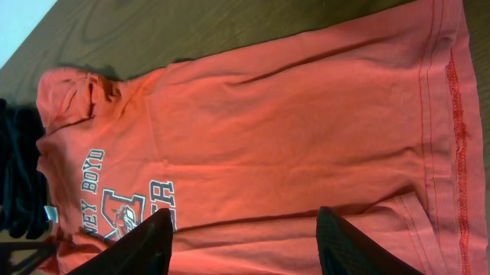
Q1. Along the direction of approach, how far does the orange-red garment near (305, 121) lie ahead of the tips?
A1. 0.182 m

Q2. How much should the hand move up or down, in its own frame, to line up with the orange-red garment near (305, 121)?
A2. 0.027 m down

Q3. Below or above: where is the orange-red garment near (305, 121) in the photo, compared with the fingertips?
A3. above

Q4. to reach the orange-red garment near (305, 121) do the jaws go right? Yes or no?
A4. yes

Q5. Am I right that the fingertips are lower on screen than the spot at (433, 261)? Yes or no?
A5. no

